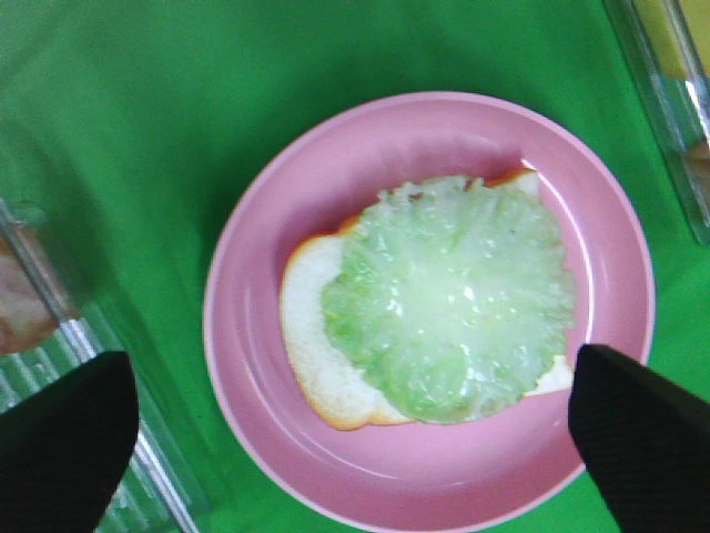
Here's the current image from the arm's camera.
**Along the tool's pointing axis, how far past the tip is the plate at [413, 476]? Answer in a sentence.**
The approach depth from the fingertips to the plate is about 119 mm.

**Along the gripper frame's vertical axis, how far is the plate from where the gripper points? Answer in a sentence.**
On the wrist cam picture, the plate is away from where the fingers aim, vertically, by 139 mm down.

